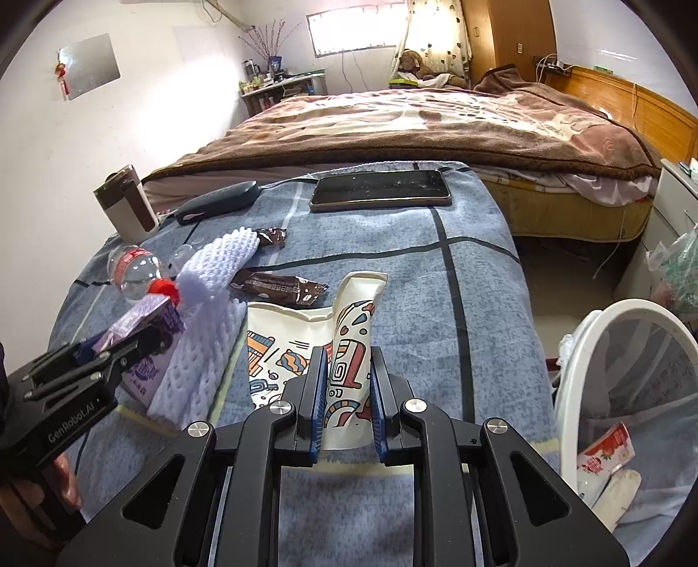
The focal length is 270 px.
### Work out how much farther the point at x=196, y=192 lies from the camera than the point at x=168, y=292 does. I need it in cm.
45.3

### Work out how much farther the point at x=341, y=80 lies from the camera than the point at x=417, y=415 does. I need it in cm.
198.1

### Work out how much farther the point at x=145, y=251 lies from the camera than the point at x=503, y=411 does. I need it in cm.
11.7

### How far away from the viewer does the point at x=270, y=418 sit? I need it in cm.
7.2

